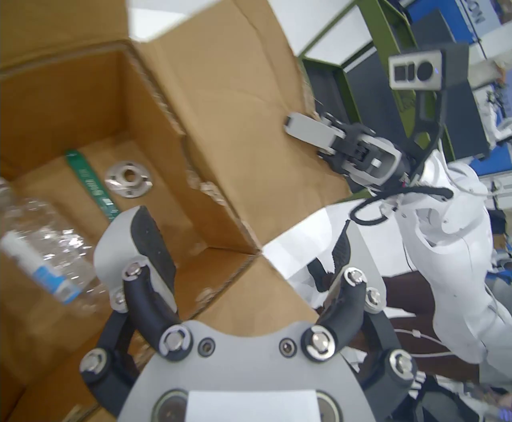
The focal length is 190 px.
Q: How far into the scene is the box seen at x=60, y=100, counting from the camera (meters)?
A: 0.172
Q: How wide must the gripper open to fit around the round metal flange seen at x=129, y=179 (meters)?
A: 0.056
Q: Depth estimate for the thin green strip seen at x=94, y=182, please. (Unit: meters)
A: 0.257
Q: From the camera, how far is the round metal flange seen at x=129, y=179 (meters)?
A: 0.282
